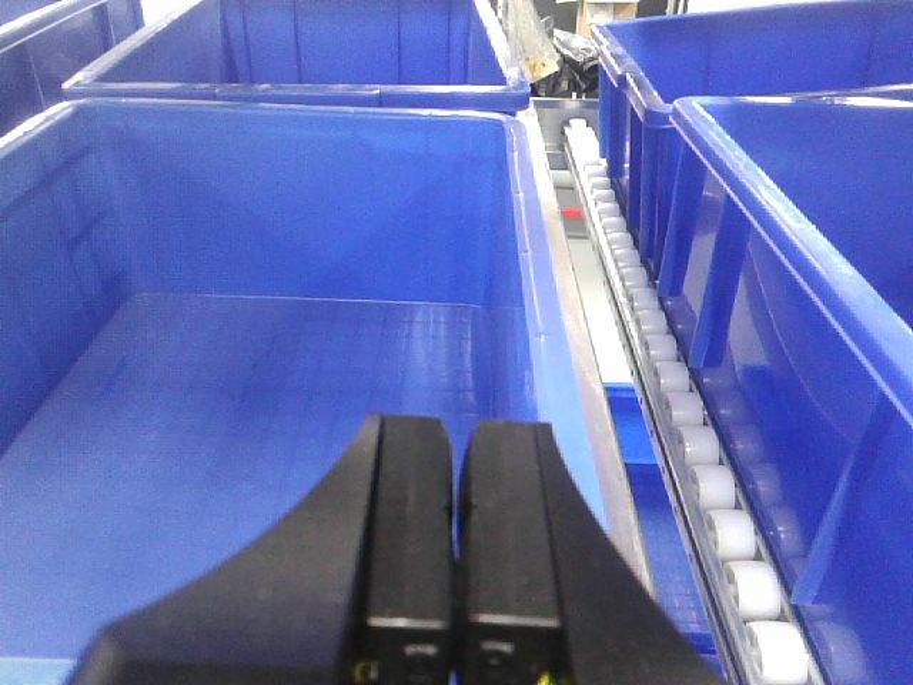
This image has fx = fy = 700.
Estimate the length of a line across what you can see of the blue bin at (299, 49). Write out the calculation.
True size: about 34.6 cm
Endpoints: (124, 43), (509, 57)
Size in the image = sqrt((509 - 124)^2 + (57 - 43)^2) = 385 px
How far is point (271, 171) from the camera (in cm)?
52.2
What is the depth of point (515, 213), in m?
0.372
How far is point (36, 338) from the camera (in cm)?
45.6
